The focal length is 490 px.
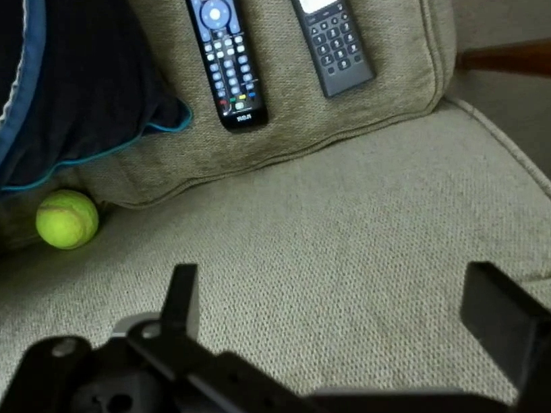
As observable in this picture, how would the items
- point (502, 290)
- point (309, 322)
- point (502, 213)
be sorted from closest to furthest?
point (502, 290) → point (309, 322) → point (502, 213)

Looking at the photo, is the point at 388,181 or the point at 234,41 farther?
the point at 234,41

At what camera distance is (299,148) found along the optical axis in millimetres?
521

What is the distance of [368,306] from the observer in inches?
13.10

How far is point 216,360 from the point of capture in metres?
0.10

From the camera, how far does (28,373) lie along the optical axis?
0.312 ft

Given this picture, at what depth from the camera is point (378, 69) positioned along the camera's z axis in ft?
1.61

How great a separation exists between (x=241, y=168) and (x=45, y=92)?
239 mm

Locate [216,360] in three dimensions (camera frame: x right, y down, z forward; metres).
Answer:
(-0.012, 0.030, 0.095)

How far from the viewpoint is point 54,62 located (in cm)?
34.2

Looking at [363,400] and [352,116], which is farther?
[352,116]

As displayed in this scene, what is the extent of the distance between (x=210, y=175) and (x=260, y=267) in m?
0.20

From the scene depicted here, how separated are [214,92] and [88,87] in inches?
5.22

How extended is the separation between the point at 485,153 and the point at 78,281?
0.36 metres

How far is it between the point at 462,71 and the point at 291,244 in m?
0.70

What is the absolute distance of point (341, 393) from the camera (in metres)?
0.10

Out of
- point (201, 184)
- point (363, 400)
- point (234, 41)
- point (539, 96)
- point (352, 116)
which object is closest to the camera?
point (363, 400)

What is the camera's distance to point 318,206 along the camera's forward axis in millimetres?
415

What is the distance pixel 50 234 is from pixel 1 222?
75 mm

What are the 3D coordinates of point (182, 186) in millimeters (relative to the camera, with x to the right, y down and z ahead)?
(-106, -22, 555)

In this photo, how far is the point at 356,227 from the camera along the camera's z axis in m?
0.38

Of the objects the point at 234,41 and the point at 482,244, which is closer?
the point at 482,244

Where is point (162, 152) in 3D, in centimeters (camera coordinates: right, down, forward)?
(-12.1, -5.8, 52.2)
